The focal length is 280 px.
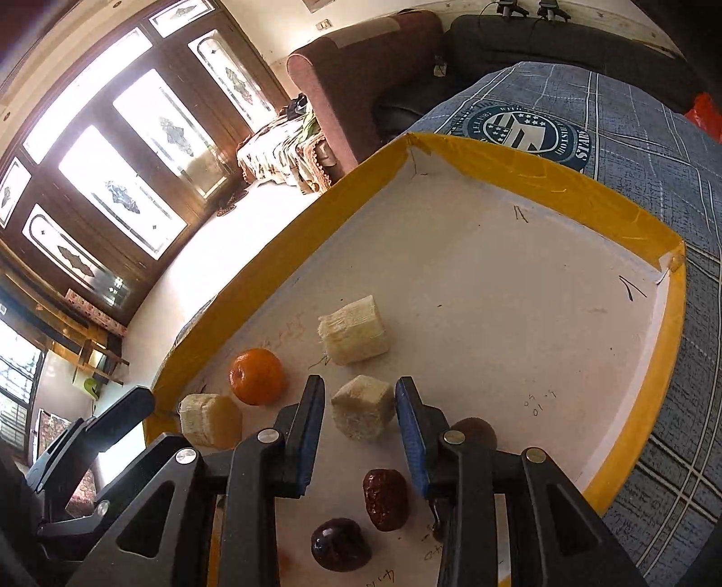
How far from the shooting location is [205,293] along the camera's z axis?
1751 mm

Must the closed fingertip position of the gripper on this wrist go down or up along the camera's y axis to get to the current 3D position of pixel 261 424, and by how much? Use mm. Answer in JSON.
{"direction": "down", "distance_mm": 35}

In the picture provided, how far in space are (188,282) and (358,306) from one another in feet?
7.568

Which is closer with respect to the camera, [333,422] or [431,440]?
[431,440]

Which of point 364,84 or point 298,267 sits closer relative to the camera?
point 298,267

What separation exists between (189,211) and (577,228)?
311.8 centimetres

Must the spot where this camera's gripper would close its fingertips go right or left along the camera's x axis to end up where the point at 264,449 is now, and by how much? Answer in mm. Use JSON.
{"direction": "left", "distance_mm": 27}

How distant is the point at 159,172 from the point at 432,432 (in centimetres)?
306.1

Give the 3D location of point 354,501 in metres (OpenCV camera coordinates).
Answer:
(-0.001, 0.096, 0.116)

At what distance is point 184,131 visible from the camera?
1908 mm

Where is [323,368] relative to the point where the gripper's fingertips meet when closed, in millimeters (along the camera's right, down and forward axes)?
(-21, -3, 33)

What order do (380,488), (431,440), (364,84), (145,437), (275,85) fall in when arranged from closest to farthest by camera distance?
1. (431,440)
2. (380,488)
3. (145,437)
4. (364,84)
5. (275,85)

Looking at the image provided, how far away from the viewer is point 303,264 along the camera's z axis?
8.09 inches

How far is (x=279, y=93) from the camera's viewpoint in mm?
2307

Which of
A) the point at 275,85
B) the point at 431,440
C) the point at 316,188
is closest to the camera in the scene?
the point at 431,440

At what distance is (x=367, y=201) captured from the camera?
211 millimetres

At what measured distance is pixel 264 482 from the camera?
0.058 metres

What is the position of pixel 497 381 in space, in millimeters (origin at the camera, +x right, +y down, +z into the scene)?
(70, 35, 121)

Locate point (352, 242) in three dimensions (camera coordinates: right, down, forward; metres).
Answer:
(-0.003, -0.051, 0.201)

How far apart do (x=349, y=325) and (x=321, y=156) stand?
4.793 ft

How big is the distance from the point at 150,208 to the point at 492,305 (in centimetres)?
306.9

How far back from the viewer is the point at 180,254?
2399 mm

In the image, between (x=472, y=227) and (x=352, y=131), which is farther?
(x=352, y=131)

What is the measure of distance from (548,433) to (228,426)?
178 millimetres

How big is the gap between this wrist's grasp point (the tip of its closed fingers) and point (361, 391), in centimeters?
1.4

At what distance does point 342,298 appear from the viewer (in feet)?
0.597

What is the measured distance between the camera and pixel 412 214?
0.195 metres
